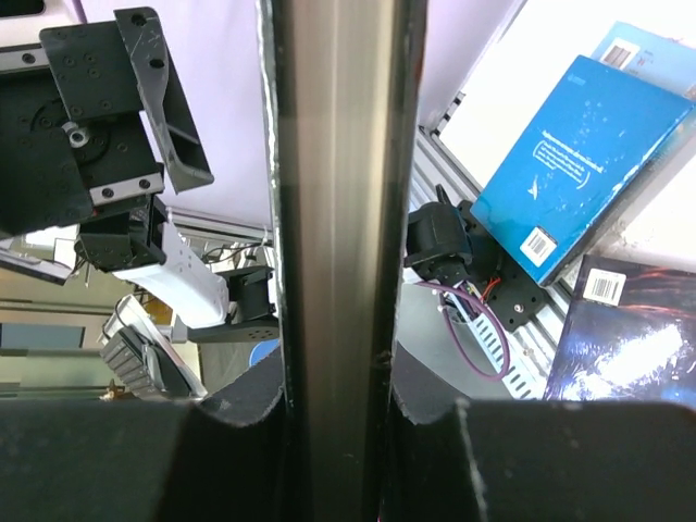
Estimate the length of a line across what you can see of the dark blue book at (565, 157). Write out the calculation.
Real size: about 14.6 cm
Opposite edges: (526, 129), (630, 203)
Apparent size = sqrt((630 - 526)^2 + (203 - 129)^2) = 128 px
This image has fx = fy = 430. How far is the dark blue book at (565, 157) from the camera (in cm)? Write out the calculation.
Depth = focal length * real size / apparent size = 430 * 14.6 / 128 = 49.0 cm
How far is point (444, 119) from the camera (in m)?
0.719
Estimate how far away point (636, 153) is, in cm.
40.3
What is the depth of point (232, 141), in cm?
67.8
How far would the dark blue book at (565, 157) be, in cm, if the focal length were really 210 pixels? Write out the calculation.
Depth = focal length * real size / apparent size = 210 * 14.6 / 128 = 24.0 cm
